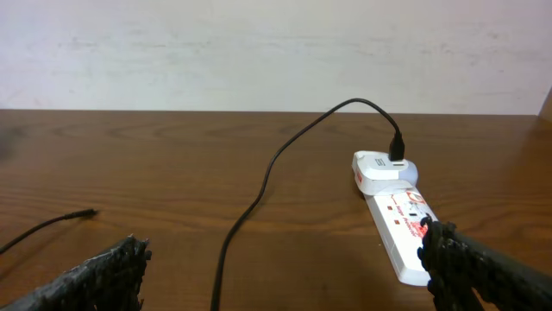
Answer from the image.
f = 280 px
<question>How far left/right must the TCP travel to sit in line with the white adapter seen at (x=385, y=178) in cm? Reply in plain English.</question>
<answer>Roughly 12.9 cm right for the white adapter seen at (x=385, y=178).</answer>
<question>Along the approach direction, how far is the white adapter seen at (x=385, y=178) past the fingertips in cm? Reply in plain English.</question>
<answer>I'd say 21.3 cm.</answer>
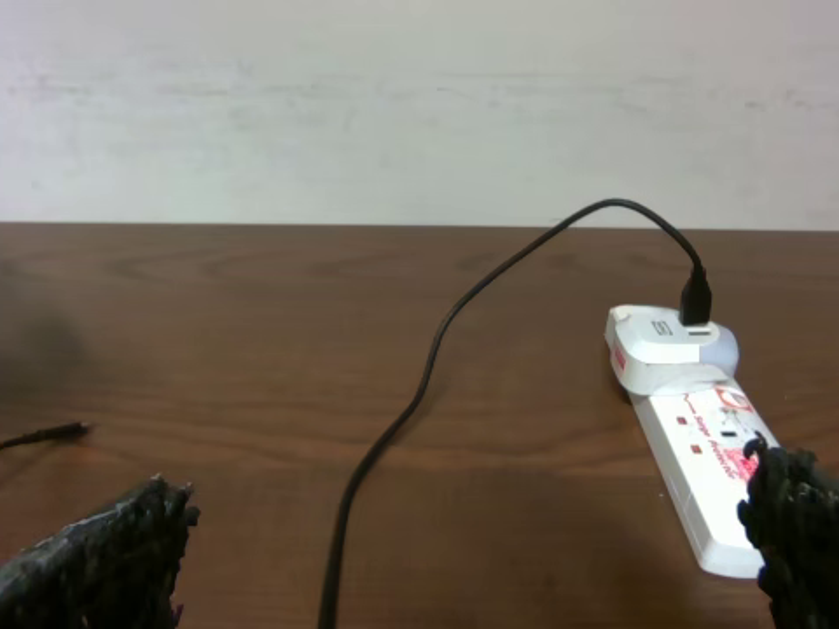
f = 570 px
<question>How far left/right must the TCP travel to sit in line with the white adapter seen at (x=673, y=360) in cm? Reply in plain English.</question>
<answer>Roughly 12.8 cm right for the white adapter seen at (x=673, y=360).</answer>
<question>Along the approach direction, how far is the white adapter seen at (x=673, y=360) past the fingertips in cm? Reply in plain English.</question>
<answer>I'd say 21.1 cm.</answer>
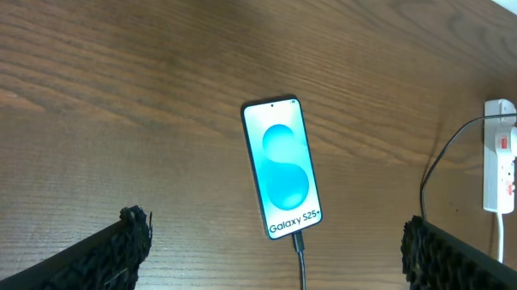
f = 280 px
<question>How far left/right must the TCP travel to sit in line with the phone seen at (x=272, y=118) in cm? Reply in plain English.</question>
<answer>Roughly 0.4 cm left for the phone.</answer>
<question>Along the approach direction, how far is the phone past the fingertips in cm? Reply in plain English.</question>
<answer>I'd say 22.8 cm.</answer>
